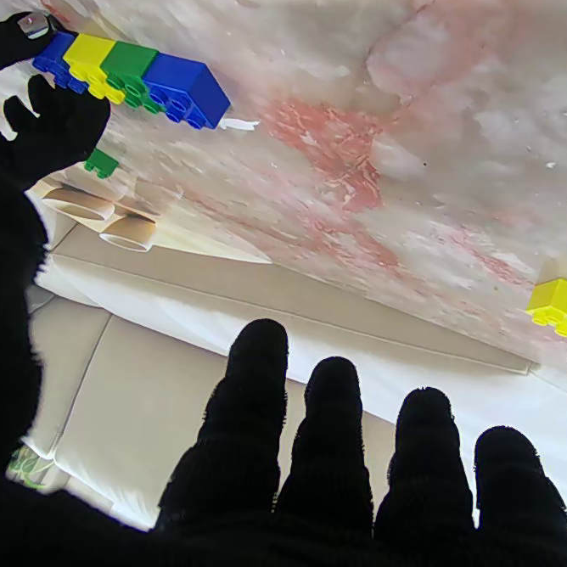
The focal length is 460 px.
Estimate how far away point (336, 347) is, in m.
0.565
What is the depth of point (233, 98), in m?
0.250
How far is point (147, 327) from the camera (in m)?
0.684
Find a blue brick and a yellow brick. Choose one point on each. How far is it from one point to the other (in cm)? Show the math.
Blue brick: at (179, 80), depth ≈ 23.3 cm
Yellow brick: at (88, 50), depth ≈ 25.8 cm
Gap across the image ≈ 6.4 cm
Depth gap = 25.8 − 23.3 = 2.5 cm
Distance = √(gap across the image² + depth gap²) = √(6.4² + 2.5²) = 6.9 cm
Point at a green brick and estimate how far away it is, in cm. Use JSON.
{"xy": [126, 63], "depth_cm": 24.7}
